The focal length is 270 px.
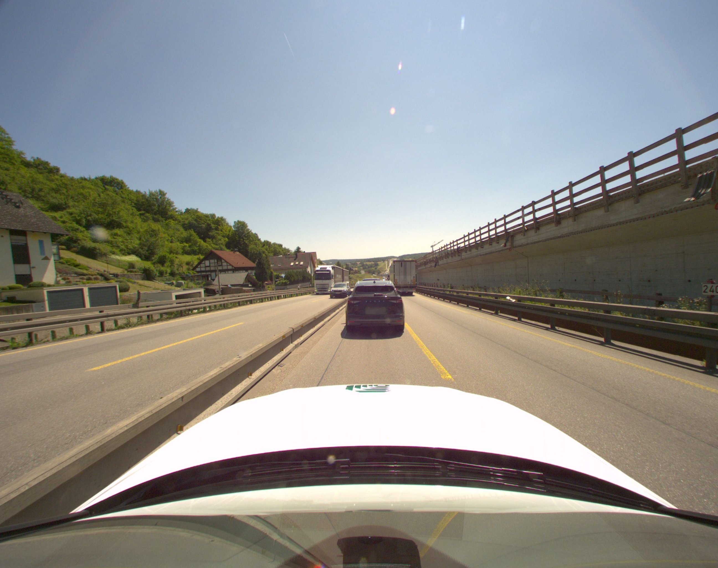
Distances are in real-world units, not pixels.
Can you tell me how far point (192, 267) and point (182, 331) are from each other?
2327 inches

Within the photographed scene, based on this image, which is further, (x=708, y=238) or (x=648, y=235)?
(x=648, y=235)

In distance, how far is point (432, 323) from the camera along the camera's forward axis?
9.80 metres

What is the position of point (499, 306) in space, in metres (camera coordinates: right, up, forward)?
(5.94, -1.04, 11.79)

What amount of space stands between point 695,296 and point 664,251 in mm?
3378

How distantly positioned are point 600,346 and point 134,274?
5715 cm

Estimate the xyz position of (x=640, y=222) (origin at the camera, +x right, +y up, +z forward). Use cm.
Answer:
(929, 198, 903)

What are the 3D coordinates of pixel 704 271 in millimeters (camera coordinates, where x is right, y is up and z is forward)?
(10277, 320, 8111)

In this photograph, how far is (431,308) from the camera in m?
15.2

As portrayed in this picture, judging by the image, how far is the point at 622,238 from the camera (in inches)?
408

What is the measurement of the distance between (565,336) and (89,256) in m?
66.2

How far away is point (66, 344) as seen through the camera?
752 cm

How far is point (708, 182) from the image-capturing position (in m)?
6.77

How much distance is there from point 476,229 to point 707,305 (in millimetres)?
16483

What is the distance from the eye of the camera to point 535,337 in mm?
7250

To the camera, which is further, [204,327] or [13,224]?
[13,224]

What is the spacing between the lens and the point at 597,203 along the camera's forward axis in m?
10.6

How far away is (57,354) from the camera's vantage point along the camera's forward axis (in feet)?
21.1

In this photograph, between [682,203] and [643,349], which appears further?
[682,203]

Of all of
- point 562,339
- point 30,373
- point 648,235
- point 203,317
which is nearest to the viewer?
point 30,373

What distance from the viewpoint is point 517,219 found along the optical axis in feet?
52.6

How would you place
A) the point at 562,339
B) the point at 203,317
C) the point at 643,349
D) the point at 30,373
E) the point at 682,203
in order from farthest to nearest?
the point at 203,317 → the point at 682,203 → the point at 562,339 → the point at 643,349 → the point at 30,373

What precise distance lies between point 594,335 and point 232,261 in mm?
64047
